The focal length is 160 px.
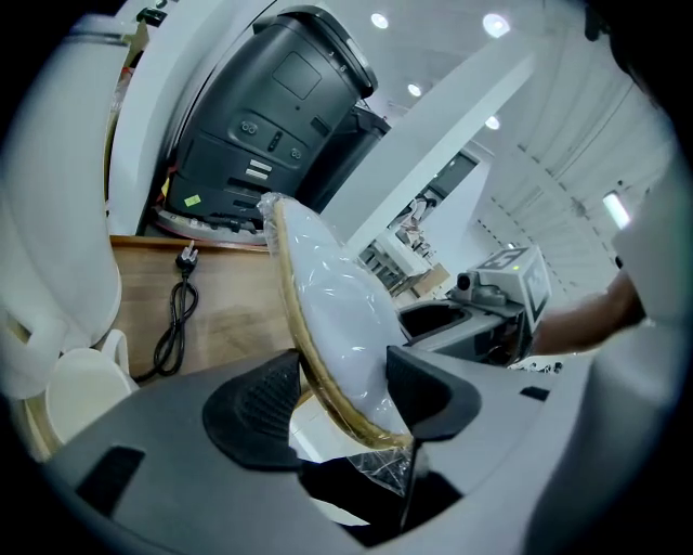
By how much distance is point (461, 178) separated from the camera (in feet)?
14.550

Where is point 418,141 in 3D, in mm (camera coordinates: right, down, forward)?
(314, -553, 542)

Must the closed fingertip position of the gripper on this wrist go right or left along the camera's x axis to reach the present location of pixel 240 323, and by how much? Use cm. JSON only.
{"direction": "left", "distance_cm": 16.2}

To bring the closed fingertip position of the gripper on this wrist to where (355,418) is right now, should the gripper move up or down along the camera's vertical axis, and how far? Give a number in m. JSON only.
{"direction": "down", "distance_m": 0.030}

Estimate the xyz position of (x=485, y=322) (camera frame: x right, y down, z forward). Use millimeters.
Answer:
(114, 41, 104)

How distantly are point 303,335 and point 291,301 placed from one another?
0.022 m

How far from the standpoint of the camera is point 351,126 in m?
0.821

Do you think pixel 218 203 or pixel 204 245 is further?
pixel 218 203

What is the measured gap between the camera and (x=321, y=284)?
0.352 feet

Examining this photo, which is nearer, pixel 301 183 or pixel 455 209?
pixel 301 183

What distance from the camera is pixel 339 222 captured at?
30.01 inches

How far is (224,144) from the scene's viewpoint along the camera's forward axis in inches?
15.74

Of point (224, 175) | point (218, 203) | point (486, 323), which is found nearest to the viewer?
point (486, 323)

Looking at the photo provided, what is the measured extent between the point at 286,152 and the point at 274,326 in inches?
26.77

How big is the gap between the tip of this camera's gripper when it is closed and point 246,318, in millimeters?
198

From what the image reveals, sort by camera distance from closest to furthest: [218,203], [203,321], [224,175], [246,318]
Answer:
[203,321], [246,318], [224,175], [218,203]

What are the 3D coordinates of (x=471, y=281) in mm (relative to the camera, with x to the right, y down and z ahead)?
(146, 10, 159)

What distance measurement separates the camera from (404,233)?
10.425ft

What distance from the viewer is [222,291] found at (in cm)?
22.2

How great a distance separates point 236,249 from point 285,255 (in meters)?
0.238

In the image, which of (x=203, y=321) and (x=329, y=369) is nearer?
(x=329, y=369)

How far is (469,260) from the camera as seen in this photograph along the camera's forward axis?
170.24 inches

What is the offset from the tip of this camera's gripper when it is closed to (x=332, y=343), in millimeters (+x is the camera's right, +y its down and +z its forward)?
(-14, -12, -20)

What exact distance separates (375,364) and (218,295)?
0.244m

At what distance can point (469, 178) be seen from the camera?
4.126 metres

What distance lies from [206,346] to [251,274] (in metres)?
0.149

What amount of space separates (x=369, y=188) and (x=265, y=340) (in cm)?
69.8
